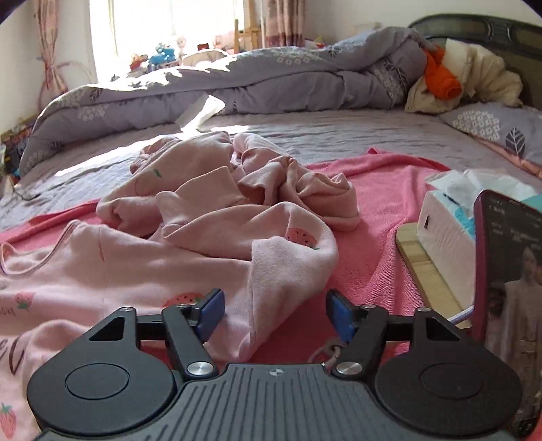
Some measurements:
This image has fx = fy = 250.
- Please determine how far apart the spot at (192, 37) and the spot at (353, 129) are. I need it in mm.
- Just about 2733 millimetres.
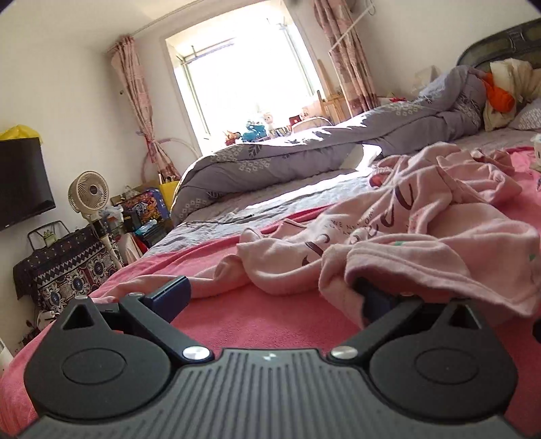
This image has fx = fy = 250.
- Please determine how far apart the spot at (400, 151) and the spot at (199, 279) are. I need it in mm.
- Just about 975 millimetres.
